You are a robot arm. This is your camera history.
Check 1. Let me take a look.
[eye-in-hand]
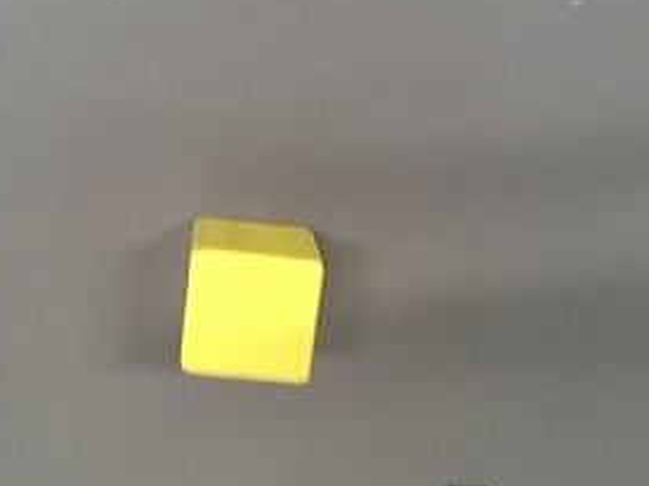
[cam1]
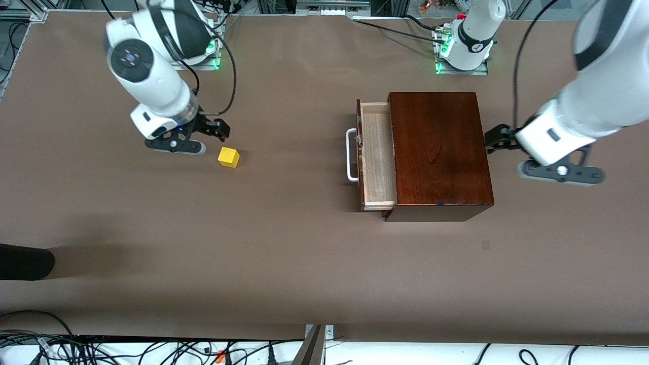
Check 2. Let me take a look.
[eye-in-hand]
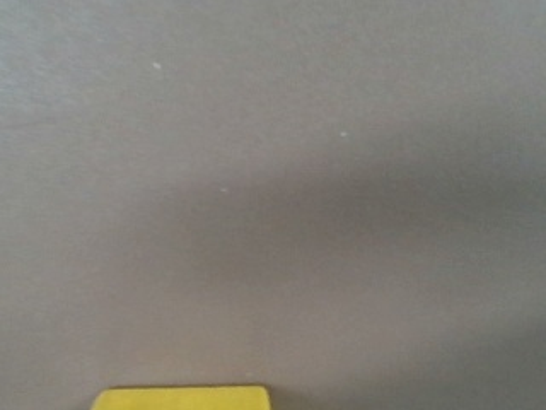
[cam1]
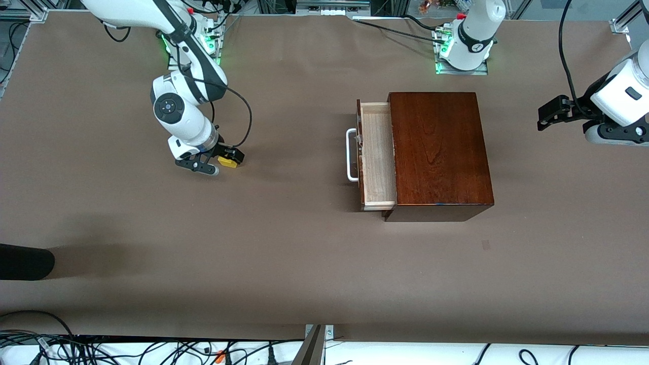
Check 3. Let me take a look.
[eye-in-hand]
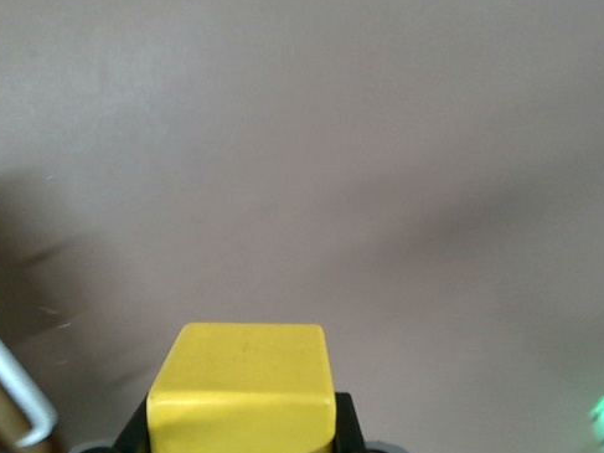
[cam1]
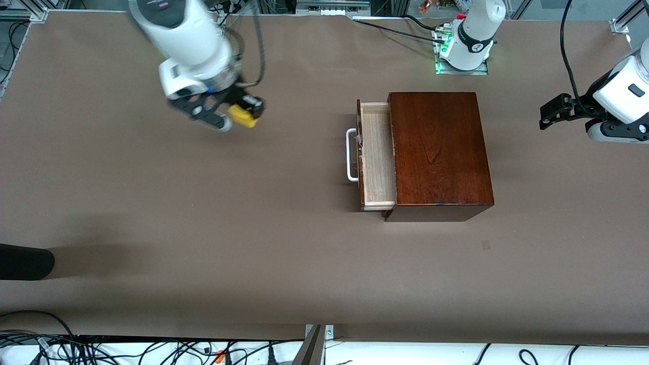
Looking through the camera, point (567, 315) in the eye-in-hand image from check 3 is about 0.552 metres away.
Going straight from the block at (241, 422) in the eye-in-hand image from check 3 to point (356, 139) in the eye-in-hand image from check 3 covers 0.398 metres.
